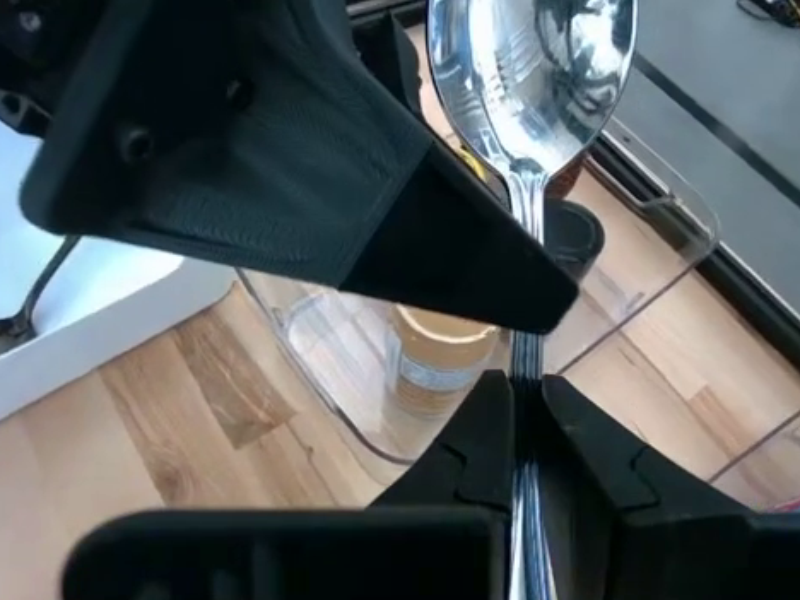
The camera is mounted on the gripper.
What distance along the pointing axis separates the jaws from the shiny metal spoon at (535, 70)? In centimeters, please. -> 1.8
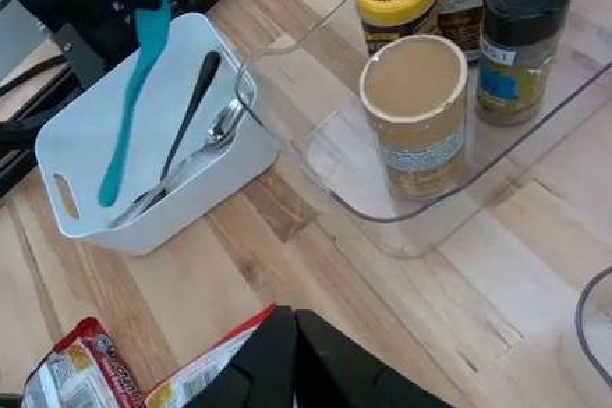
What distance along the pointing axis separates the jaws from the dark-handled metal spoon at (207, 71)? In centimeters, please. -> 35.9
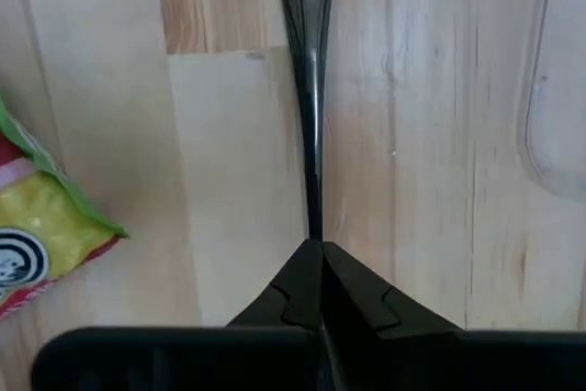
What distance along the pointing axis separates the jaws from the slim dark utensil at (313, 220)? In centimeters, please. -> 2.8
